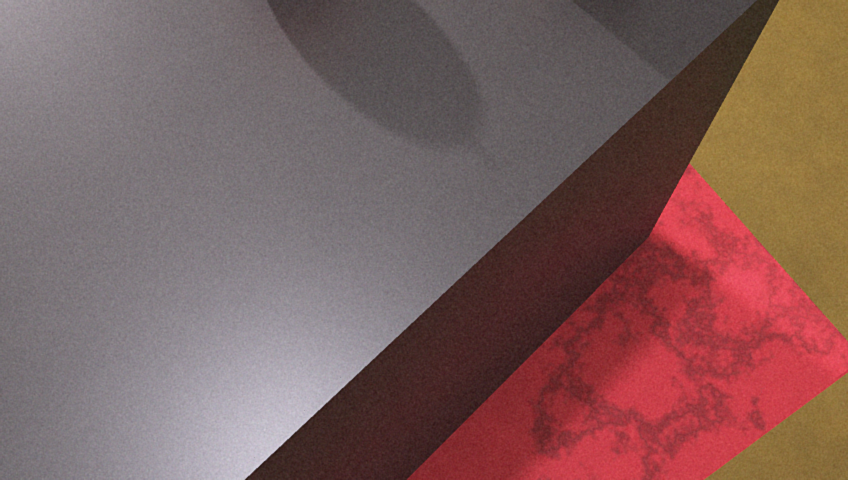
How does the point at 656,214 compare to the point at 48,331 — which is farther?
the point at 656,214

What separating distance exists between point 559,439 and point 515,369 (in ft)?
0.217

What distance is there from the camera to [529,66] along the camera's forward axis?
47.1 cm

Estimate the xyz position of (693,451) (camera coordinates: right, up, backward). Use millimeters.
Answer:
(217, -170, -758)

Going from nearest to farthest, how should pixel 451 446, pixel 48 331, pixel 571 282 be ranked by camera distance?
1. pixel 48 331
2. pixel 571 282
3. pixel 451 446

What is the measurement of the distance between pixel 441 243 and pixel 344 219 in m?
0.046

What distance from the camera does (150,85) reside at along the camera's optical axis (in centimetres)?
46.5

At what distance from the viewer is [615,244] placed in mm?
714

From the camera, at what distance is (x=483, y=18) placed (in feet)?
1.584

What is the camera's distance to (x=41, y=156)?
44.8cm

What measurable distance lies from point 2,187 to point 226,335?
5.20 inches

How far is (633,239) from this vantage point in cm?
77.0

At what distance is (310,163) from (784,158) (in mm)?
1356

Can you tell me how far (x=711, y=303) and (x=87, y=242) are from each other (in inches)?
21.81

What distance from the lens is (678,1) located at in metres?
0.488

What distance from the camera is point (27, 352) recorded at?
16.10 inches

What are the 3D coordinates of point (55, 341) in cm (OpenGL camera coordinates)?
(-16.1, -4.4, -41.1)

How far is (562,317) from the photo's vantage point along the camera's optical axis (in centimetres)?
77.5

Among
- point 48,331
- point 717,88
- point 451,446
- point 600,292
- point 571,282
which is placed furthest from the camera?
point 600,292

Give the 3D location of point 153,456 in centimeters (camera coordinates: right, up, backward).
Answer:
(-11.2, -9.0, -39.1)

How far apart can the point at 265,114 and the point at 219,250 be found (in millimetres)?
74

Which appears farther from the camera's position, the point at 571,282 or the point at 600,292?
the point at 600,292
